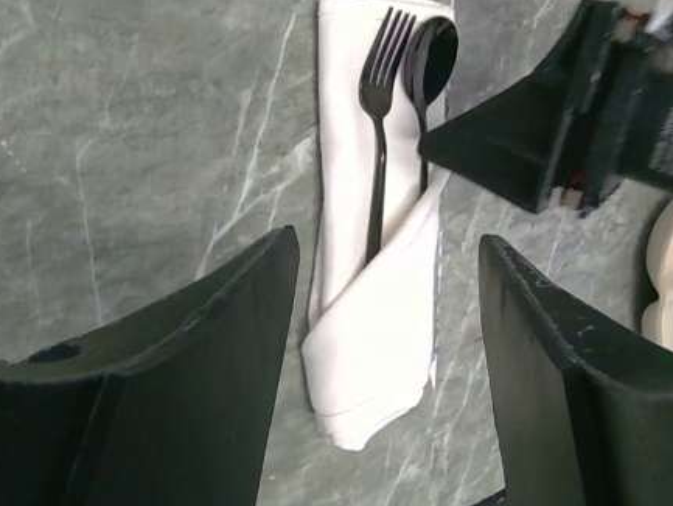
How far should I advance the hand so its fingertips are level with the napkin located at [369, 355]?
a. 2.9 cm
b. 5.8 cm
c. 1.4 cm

b

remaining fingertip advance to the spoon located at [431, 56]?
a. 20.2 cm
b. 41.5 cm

a

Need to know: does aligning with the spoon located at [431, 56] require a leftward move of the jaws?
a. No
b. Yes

a

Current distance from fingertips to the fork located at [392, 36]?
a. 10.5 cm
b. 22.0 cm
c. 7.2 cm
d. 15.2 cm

b

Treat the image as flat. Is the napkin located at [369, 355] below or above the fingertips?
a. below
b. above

a

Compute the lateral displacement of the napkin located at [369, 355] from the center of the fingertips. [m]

0.018 m to the left

